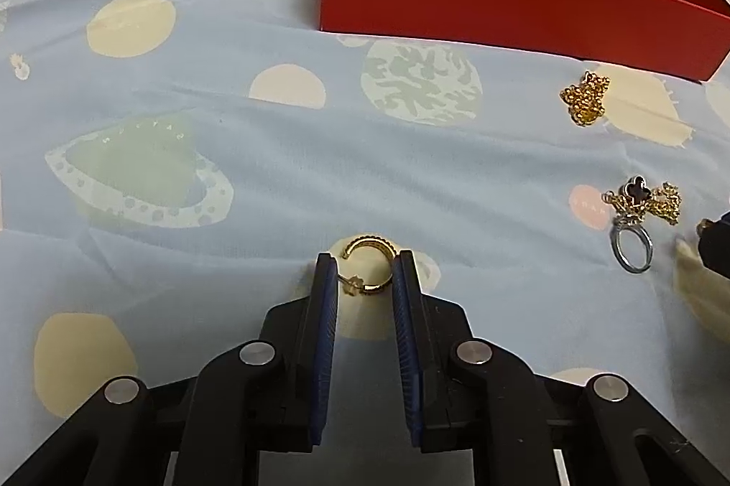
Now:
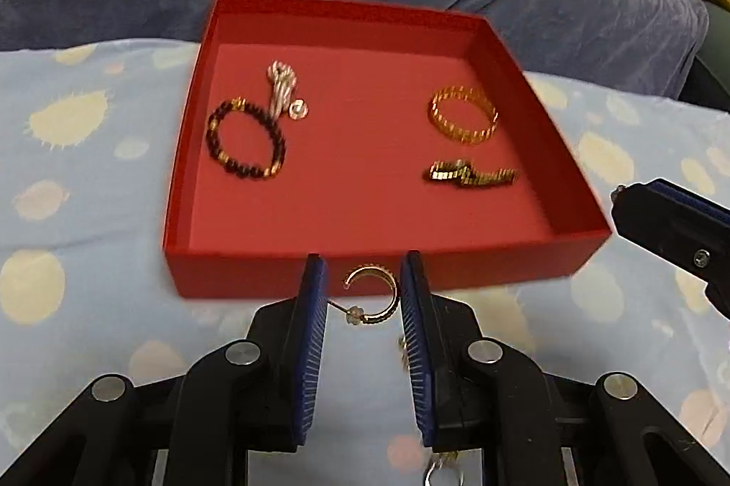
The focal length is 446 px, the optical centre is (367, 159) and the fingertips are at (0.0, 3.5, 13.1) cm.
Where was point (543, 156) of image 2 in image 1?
out of view
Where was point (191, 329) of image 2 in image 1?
[335, 50]
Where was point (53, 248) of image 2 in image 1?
out of view
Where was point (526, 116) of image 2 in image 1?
out of view
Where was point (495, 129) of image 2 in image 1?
out of view
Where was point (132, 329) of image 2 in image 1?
[255, 56]
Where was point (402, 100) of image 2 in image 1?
out of view
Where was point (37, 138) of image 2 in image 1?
out of view
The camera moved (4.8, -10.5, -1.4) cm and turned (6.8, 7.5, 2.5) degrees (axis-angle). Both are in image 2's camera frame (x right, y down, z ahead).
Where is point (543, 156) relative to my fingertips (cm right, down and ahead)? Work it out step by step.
In image 1: out of view, so can't triangulate
Depth by eye ≈ 29.9 cm
Right of the camera ≈ 12.5 cm
Down from the camera ≈ -0.2 cm
Offset = (right, down, depth) - fingertips = (12.5, -0.2, 29.9) - (0.0, 3.5, 13.1) = (12.5, -3.7, 16.8) cm
Would the fingertips close on that exact spot? no
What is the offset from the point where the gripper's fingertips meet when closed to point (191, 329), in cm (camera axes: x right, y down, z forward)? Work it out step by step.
In image 1: (335, 50)
Lens distortion: too large to triangulate
Depth by eye ≈ 19.7 cm
Right of the camera ≈ -8.7 cm
Down from the camera ≈ 8.4 cm
Offset = (right, down, depth) - fingertips = (-8.7, 8.4, 19.7) - (0.0, 3.5, 13.1) = (-8.7, 4.9, 6.6) cm
Would the fingertips close on that exact spot? no
